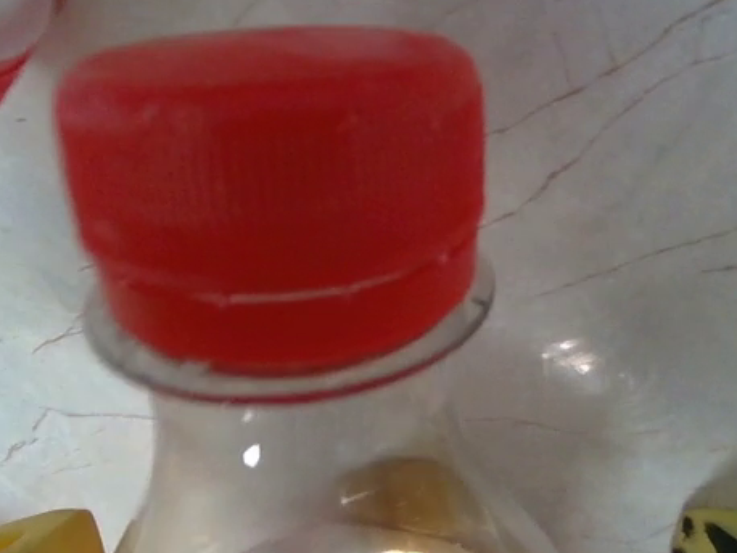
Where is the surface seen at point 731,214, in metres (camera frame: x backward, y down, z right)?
(-0.066, -0.007, 0.039)

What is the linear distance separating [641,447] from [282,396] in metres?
0.049

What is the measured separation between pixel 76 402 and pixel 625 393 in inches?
4.07

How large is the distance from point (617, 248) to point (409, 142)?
0.027 m

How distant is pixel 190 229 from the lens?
0.070 m

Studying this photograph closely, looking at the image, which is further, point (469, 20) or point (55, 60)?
point (55, 60)

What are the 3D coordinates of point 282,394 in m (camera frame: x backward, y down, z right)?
(-0.084, 0.016, -0.011)

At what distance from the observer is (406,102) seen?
2.62 inches

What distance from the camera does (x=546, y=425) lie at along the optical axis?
3.43 inches

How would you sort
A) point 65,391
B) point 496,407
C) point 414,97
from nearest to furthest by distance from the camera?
point 414,97 < point 496,407 < point 65,391

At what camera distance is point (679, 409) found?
0.258 ft

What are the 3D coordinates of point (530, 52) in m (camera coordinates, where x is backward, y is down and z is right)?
(-0.067, -0.024, 0.017)

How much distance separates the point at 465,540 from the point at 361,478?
0.018 m

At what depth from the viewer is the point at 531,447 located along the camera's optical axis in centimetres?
9.0

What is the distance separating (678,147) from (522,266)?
22 mm

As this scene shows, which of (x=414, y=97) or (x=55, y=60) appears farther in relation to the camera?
(x=55, y=60)

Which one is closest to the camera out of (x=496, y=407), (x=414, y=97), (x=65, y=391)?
(x=414, y=97)

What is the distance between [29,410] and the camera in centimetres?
13.4

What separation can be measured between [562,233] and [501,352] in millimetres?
19

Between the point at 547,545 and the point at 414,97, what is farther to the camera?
the point at 547,545

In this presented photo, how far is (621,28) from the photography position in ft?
0.205

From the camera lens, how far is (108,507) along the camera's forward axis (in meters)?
0.141

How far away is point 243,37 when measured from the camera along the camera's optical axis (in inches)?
2.96
